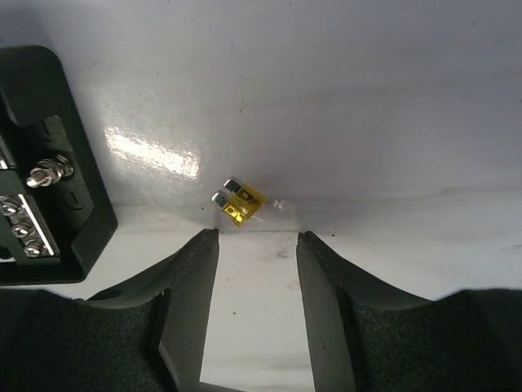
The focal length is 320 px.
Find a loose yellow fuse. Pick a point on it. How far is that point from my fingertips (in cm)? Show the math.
Where the fingertips would meet: at (251, 236), depth ≈ 14.9 cm
Loose yellow fuse: at (241, 202), depth ≈ 14.4 cm
Ahead = object depth - fingertip depth = 14.4 - 14.9 = -0.5 cm
Right of the fingertips ≈ -0.4 cm
Down from the fingertips ≈ -1.6 cm
Straight-line distance = √(ahead² + right² + down²) = √((-0.5)² + (-0.4)² + (-1.6)²) = 1.7 cm
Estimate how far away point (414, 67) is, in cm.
11.8
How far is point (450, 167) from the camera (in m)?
0.138
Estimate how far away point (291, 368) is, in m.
0.217
